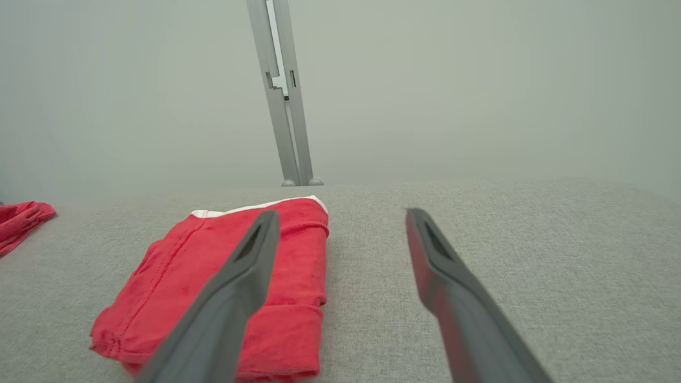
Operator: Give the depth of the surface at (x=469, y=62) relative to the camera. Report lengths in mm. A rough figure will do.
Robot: Approx. 644 mm
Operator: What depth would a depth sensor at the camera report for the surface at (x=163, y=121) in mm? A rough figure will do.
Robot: Approx. 773 mm
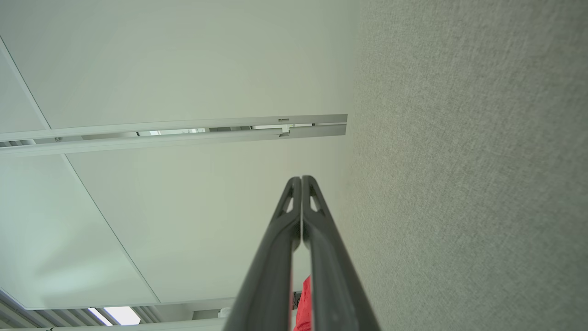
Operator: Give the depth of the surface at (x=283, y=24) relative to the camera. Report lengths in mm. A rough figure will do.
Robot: Approx. 612 mm
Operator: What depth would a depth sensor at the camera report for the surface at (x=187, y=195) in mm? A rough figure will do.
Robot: Approx. 892 mm
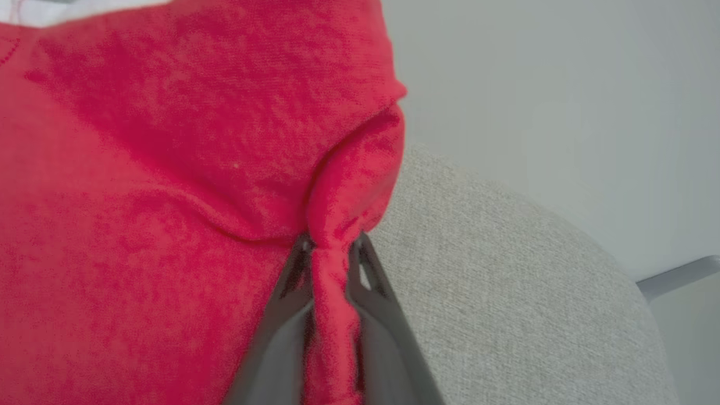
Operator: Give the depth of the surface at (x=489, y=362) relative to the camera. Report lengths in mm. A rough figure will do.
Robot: Approx. 205 mm
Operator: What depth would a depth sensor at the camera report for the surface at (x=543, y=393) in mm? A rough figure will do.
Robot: Approx. 215 mm
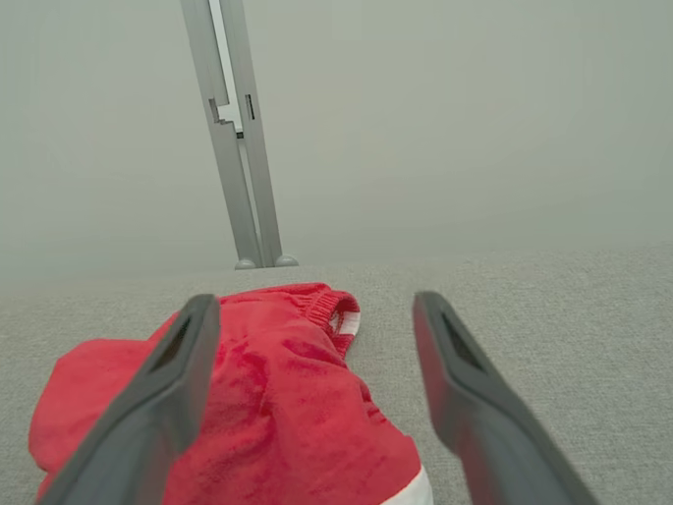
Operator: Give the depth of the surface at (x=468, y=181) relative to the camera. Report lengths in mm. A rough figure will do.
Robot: Approx. 741 mm
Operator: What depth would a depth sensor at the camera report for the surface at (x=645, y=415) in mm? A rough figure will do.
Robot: Approx. 273 mm
